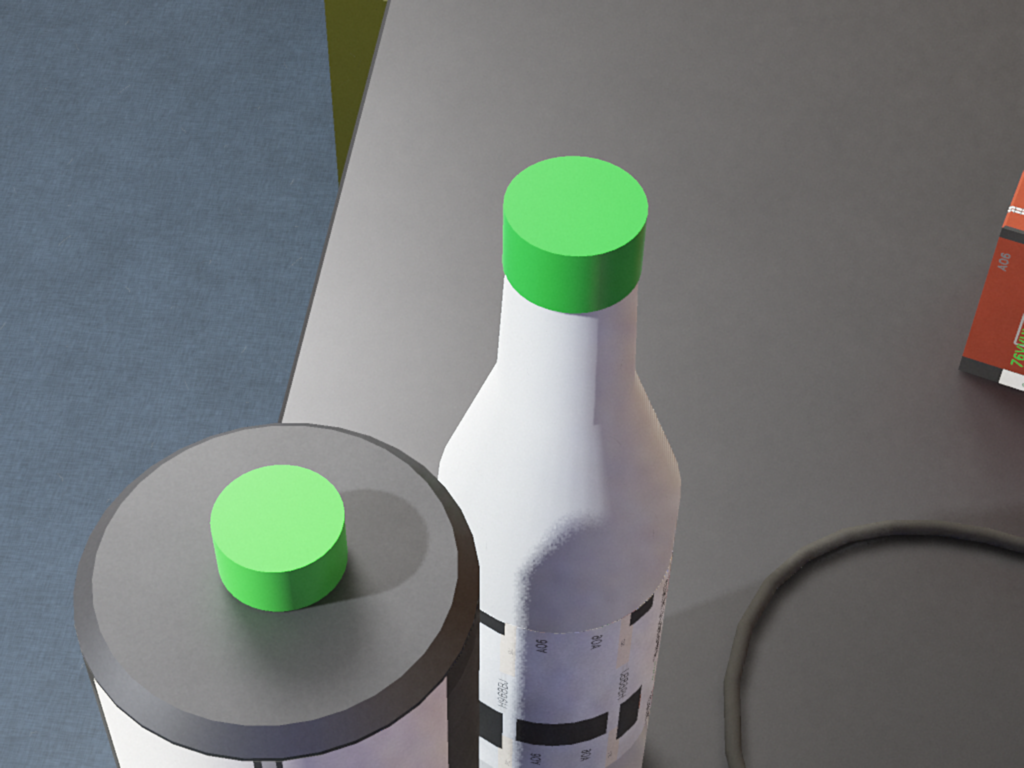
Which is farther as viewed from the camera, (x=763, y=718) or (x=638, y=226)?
(x=763, y=718)

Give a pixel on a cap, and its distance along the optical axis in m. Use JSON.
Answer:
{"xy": [280, 537], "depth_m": 0.314}

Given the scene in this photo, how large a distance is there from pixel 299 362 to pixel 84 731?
922 mm

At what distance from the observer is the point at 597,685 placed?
46.3cm

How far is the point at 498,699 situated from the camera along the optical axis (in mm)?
471

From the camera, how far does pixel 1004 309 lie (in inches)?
24.50

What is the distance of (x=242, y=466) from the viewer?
0.340 m

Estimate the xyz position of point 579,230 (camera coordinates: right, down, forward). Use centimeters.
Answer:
(1.4, -3.1, 36.7)

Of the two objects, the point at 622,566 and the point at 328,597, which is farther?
the point at 622,566

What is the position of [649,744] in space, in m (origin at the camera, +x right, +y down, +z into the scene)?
(0.042, 0.111, 0.550)

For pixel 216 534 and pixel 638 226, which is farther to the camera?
pixel 638 226

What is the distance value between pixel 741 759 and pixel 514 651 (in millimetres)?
124

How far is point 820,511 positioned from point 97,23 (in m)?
1.656

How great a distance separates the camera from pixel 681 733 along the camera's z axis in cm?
55.3

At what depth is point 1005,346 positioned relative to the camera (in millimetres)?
634

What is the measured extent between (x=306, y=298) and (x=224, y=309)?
8.2 centimetres

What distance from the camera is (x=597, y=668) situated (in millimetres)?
456

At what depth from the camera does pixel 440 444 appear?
0.626 m
